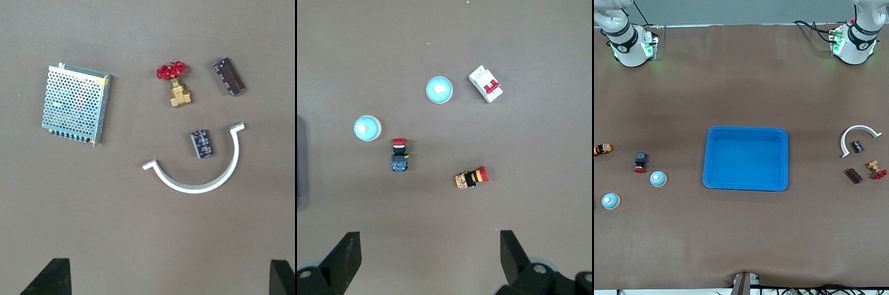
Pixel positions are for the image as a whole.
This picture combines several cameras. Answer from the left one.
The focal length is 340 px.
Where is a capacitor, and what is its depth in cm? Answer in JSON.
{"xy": [203, 144], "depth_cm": 60.5}
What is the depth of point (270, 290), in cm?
14.7
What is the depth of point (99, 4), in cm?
58.2
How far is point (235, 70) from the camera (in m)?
0.593
